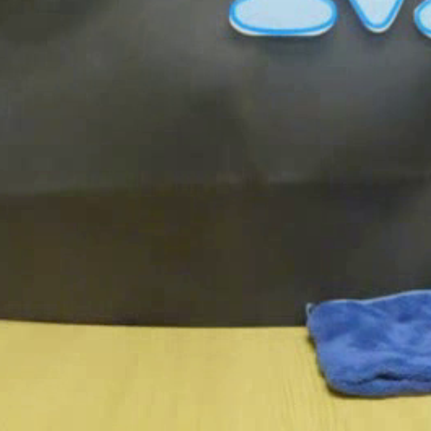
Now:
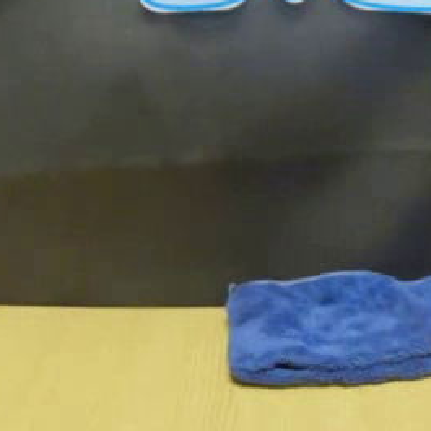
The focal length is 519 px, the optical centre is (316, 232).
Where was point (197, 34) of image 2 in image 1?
[283, 58]
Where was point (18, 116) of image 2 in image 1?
[99, 129]
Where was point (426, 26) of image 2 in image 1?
out of view
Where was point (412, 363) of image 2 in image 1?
out of view
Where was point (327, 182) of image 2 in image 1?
[404, 204]
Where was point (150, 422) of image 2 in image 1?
out of view
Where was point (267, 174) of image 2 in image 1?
[348, 196]
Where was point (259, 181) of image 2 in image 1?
[340, 202]
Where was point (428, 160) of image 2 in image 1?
out of view
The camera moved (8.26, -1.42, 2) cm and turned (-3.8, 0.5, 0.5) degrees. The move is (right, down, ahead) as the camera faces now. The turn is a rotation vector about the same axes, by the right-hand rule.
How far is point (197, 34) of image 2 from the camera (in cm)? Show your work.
Same point in image 1: (283, 58)
Lens distortion: too large to triangulate
Depth by eye ~ 50.4 cm
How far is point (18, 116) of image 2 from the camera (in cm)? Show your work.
Same point in image 1: (99, 129)
Lens distortion: too large to triangulate
Depth by eye ~ 48.7 cm
